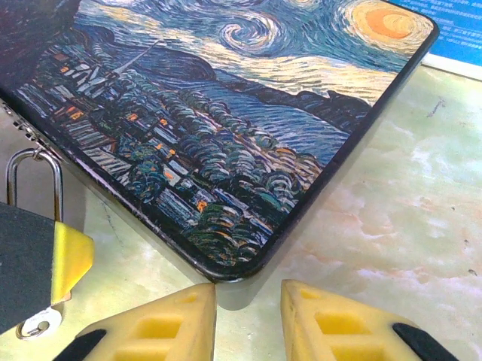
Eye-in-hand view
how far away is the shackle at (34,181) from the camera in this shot 20.2 centimeters.
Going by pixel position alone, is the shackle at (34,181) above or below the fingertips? Above.
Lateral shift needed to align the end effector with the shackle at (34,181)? 14.8 centimeters to the left.
